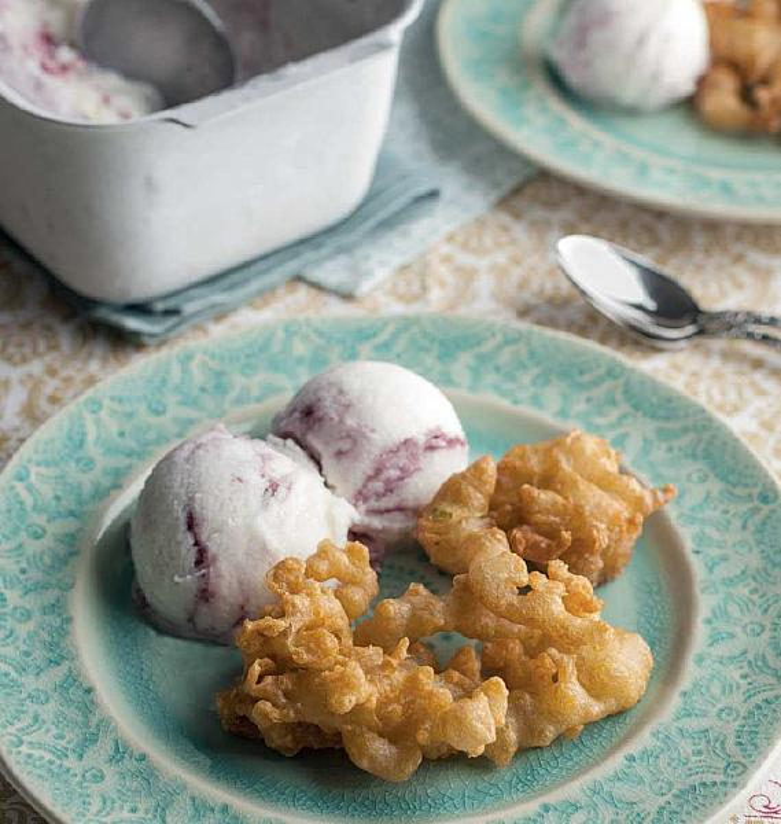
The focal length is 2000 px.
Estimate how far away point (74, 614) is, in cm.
54.0
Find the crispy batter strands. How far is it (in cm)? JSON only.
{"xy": [406, 681], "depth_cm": 50.0}
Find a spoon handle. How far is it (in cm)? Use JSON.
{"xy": [741, 326], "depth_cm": 68.0}
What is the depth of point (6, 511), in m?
0.567
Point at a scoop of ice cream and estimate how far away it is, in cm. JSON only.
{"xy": [227, 529], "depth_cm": 53.7}
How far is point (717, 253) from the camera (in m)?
0.732
